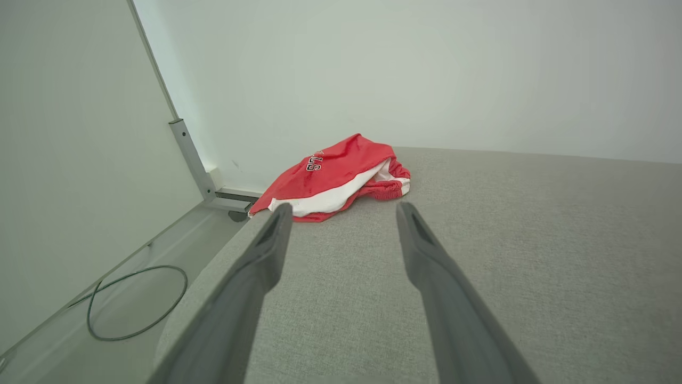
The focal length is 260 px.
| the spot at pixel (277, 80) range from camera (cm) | 73 |
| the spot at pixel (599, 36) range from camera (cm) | 46 |
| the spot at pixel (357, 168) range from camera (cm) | 37 |
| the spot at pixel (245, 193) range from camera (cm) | 101 |
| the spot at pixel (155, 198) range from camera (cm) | 81 |
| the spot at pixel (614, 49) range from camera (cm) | 47 |
